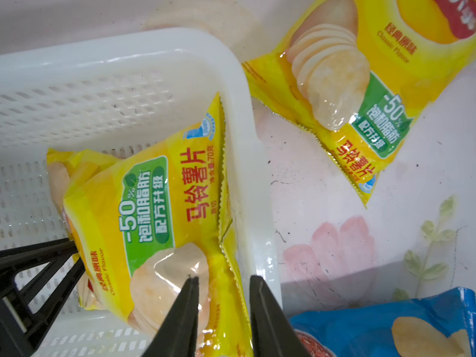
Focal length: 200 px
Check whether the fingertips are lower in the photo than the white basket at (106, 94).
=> yes
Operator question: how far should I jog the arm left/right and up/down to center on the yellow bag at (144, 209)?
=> left 5.3 cm; up 0.7 cm
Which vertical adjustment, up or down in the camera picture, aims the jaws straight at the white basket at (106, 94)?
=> up
